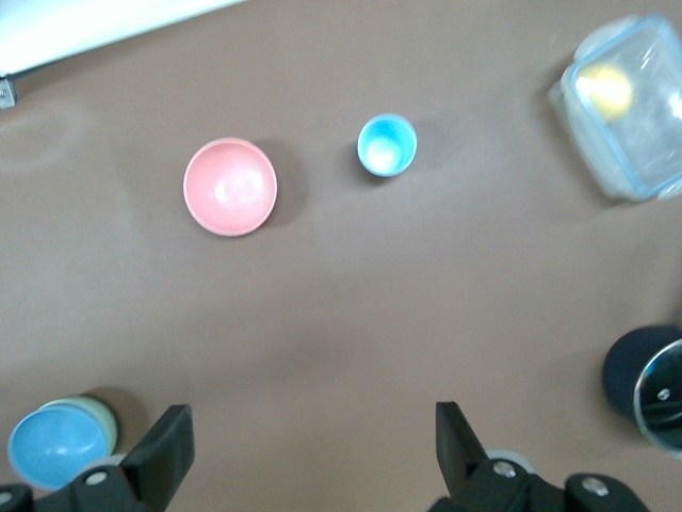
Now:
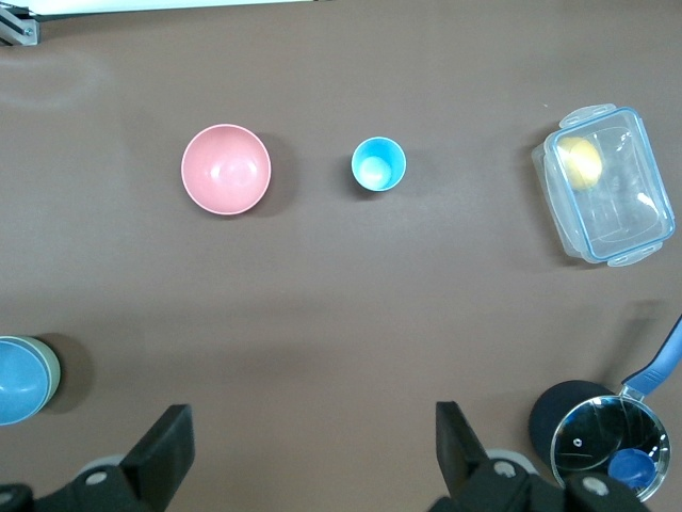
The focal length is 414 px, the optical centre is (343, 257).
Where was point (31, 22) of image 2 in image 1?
[4, 83]
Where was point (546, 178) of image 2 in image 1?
[569, 118]
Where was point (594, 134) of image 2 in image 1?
[616, 58]
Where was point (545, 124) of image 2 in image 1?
[556, 59]
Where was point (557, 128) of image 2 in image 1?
[573, 61]
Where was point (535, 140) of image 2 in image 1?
[549, 79]
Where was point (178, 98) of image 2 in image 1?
[165, 125]
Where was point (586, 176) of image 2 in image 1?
[616, 105]
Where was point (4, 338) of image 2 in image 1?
[53, 404]
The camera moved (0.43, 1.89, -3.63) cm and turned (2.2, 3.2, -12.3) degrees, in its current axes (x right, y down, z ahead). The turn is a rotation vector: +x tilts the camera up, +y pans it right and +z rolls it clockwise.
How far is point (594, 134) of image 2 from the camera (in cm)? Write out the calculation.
In image 1: (616, 58)
Lens distortion: small
With the camera's turn undone = (616, 58) rotated by (-2.2, -3.2, 12.3) degrees = (613, 141)
Disparity in x = 613 − 594 = 19 px
Pixels from centre = 613 − 343 = 270 px
Depth = (focal length × move right − pixels from centre × move ahead) ÷ disparity = (414 × 0.43 − 270 × (-3.63)) ÷ 19 = (178.02 − (-980.1)) ÷ 19 = 1158.12 ÷ 19 = 61.0 cm
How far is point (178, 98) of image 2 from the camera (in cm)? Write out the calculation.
In image 1: (165, 125)
Lens distortion: small
With the camera's turn undone = (165, 125) rotated by (-2.2, -3.2, 12.3) degrees = (171, 102)
Disparity in x = 171 − 178 = -7 px, too small to triangulate
Estimated depth ≈ 66.6 cm
